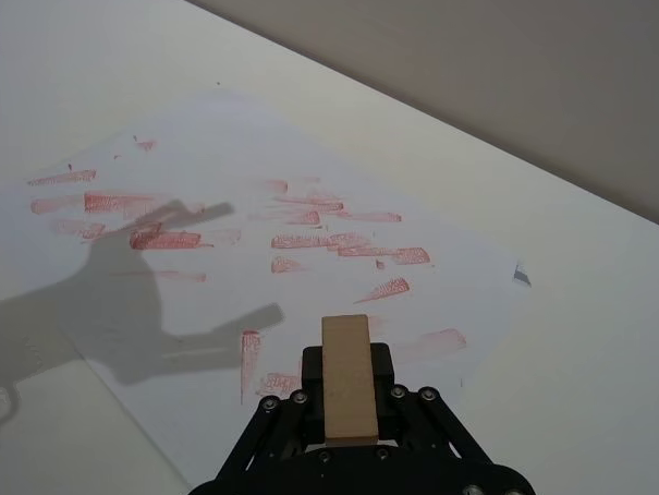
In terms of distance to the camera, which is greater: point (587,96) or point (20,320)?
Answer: Point (587,96)
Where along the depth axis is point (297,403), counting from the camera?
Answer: Roughly 0.142 m
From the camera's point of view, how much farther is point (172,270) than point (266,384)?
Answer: Roughly 0.038 m
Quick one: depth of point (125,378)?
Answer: Roughly 0.208 m
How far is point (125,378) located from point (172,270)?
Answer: Roughly 0.065 m
